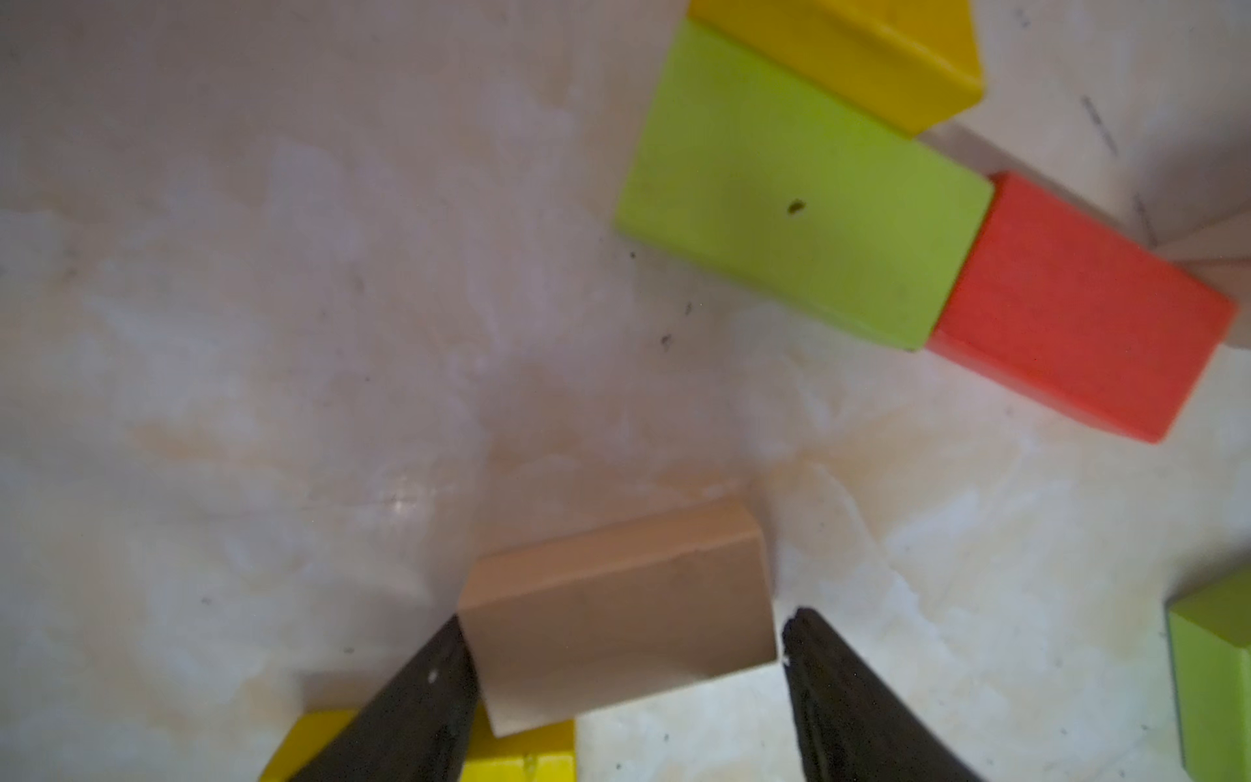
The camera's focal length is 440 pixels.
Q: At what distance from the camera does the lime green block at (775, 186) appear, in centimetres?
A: 7.2
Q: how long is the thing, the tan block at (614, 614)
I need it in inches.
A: 2.3
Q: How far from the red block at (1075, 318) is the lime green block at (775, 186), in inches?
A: 2.5
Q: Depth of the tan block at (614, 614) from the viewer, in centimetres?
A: 8.4
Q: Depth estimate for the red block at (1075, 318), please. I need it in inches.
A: 3.2
